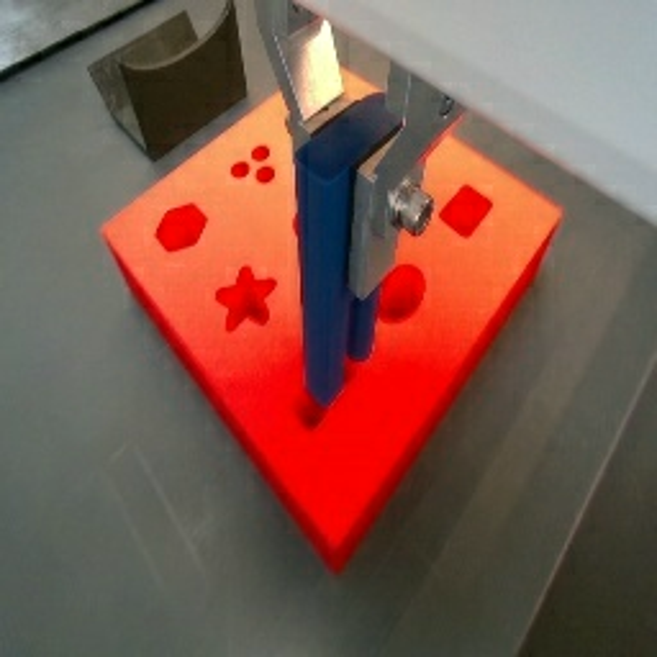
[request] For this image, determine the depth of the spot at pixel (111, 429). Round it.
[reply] 27 centimeters
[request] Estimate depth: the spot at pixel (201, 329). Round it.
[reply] 24 centimeters
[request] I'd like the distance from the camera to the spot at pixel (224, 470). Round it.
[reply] 25 centimeters
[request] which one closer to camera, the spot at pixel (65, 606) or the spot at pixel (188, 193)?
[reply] the spot at pixel (65, 606)
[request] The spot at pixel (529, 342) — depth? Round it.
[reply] 29 centimeters
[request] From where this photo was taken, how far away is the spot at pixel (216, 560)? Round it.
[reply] 23 centimeters
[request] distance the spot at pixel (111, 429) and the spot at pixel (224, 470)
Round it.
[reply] 8 centimeters
